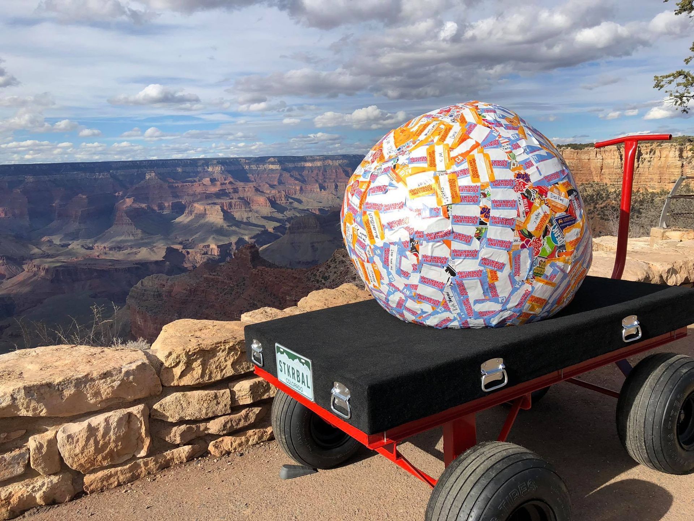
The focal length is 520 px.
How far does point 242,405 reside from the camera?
350 centimetres

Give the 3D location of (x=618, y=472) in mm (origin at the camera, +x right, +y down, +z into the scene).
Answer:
(1614, 1258, 3068)

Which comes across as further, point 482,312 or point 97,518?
point 97,518

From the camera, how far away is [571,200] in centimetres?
241

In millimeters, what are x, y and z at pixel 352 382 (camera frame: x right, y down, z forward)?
(22, 448, 1896)

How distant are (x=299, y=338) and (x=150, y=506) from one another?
4.59ft

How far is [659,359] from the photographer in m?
2.89

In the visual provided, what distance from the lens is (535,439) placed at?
3.56 metres

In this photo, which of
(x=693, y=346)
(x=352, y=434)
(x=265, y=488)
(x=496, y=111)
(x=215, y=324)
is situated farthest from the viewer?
(x=693, y=346)

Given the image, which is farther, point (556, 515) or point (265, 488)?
point (265, 488)

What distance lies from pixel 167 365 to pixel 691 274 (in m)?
6.12

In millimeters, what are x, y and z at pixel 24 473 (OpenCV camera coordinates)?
(-1785, 1174, 2854)

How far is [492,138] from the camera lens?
236 centimetres

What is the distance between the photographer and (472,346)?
7.13 ft

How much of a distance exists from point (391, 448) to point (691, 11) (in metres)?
17.7

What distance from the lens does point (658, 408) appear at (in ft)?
8.88

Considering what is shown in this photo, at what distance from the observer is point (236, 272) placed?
4269 centimetres

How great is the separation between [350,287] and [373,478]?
1740 mm

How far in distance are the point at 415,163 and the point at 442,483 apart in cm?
135

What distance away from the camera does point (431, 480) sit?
2350 millimetres

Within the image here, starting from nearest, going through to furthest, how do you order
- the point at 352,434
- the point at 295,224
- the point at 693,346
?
1. the point at 352,434
2. the point at 693,346
3. the point at 295,224

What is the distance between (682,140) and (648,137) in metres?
20.7

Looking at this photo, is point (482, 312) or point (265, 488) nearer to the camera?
point (482, 312)
